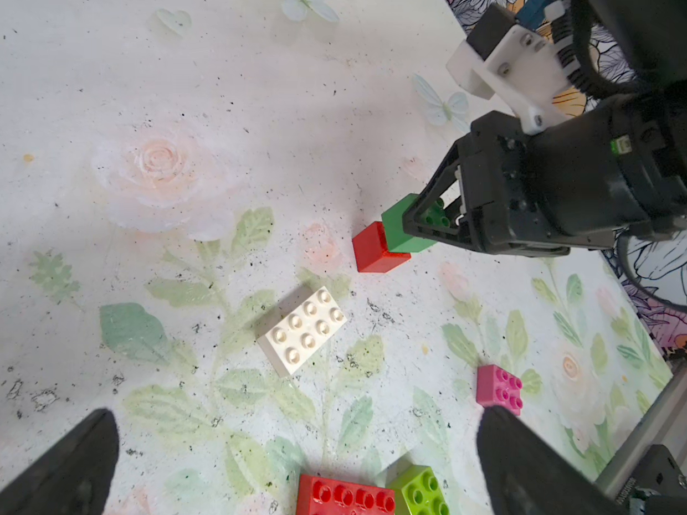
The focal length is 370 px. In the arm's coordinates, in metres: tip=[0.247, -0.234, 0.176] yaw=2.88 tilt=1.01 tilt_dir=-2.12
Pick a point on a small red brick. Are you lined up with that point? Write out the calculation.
Small red brick: at (379, 248)
Where the gripper would land, going straight down: (190, 430)
Offset right in the image ≈ 0.133 m
Offset up in the image ≈ 0.126 m
Image right, in the arm's axes = (cos(yaw), sin(yaw)) = (cos(2.88), sin(2.88)) = (-0.966, 0.259)
Image up, in the arm's axes = (-sin(yaw), cos(yaw)) = (-0.259, -0.966)
Move = offset right · image right + offset up · image up = 0.133 · (-0.966, 0.259) + 0.126 · (-0.259, -0.966) = (-0.161, -0.087) m
Goal = tip + move = (0.247, -0.234) + (-0.161, -0.087) = (0.086, -0.321) m
Distance to move = √((-0.161)² + (-0.087)²) = 0.183 m
Lined up (within 0.02 m)? 0.183 ≥ 0.02, so no
